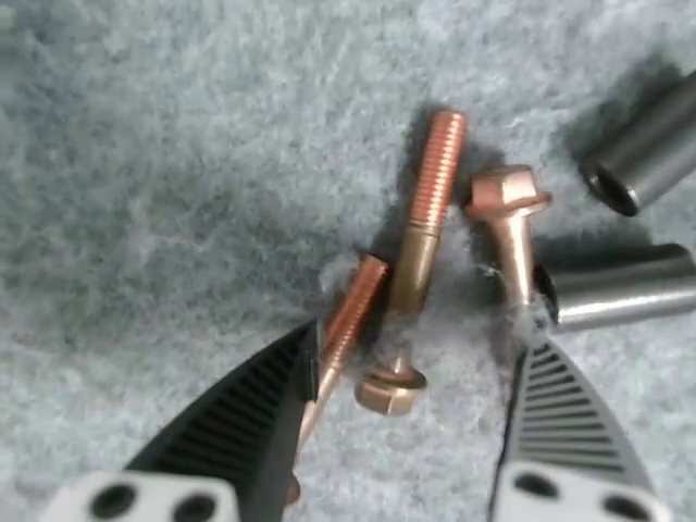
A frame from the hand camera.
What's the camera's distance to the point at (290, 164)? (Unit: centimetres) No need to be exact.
12 cm

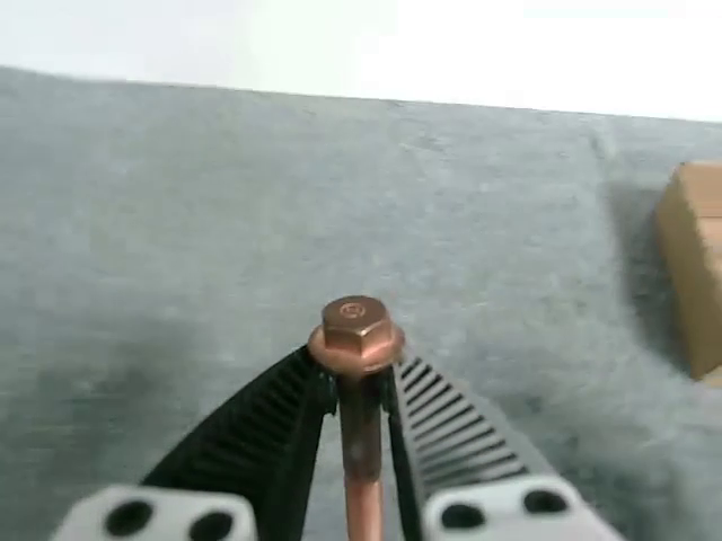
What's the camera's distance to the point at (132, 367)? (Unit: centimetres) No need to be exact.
31 cm

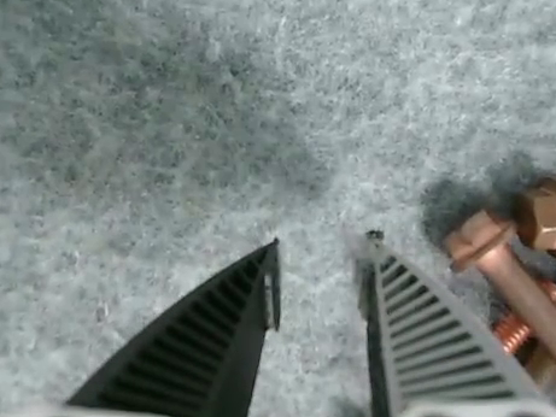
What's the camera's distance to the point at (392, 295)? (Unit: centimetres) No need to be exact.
11 cm

